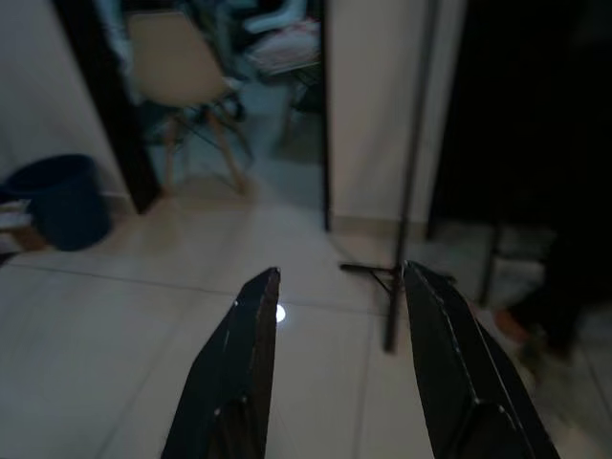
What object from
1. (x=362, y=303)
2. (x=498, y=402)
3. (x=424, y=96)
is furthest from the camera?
(x=362, y=303)

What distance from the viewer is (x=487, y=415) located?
0.068 metres

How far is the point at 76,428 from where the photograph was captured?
852 mm

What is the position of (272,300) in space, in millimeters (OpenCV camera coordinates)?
(-10, 18, 96)

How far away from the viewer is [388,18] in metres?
0.903

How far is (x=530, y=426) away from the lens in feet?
0.208

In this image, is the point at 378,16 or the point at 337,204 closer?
the point at 378,16

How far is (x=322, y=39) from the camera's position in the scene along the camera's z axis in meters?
0.967

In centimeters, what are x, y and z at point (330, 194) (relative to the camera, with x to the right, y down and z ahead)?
(5.8, -9.8, 123.4)

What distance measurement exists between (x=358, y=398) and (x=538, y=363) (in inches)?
16.13

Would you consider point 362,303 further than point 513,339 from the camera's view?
Yes

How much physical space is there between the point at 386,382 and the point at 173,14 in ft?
3.803

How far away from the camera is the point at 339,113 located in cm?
106.9

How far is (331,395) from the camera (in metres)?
0.891

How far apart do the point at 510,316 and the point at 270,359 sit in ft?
2.864

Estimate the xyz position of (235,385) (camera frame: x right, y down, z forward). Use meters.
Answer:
(-0.013, 0.028, 0.069)

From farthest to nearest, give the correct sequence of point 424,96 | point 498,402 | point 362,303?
point 362,303, point 424,96, point 498,402

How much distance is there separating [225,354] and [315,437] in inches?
33.95

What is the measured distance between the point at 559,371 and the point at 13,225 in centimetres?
157.5

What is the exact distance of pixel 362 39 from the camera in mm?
944

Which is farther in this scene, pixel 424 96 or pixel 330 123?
pixel 330 123

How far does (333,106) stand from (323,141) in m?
0.108

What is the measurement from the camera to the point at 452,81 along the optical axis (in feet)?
3.137
